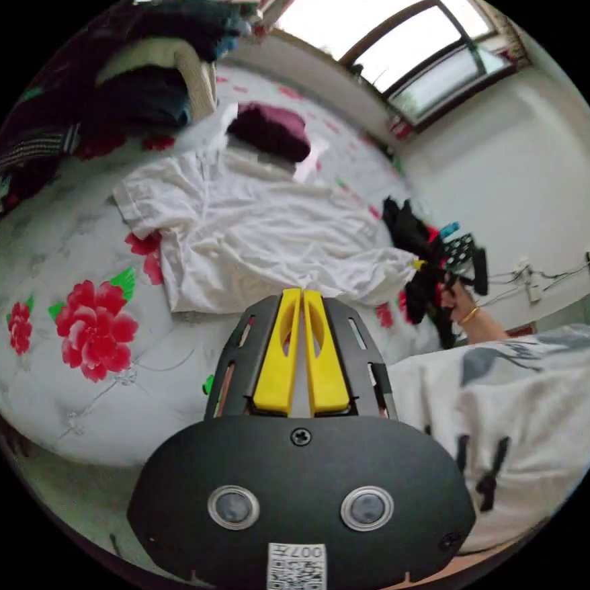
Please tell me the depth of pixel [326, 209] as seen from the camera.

Around 59.9 centimetres.

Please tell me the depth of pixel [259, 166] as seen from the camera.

Around 47.3 centimetres.

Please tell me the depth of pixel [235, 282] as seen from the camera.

Around 34.1 centimetres.

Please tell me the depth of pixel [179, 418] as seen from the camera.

Around 22.3 centimetres.

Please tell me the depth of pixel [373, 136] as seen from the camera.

Around 173.2 centimetres.

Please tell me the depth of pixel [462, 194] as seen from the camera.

Around 131.0 centimetres.

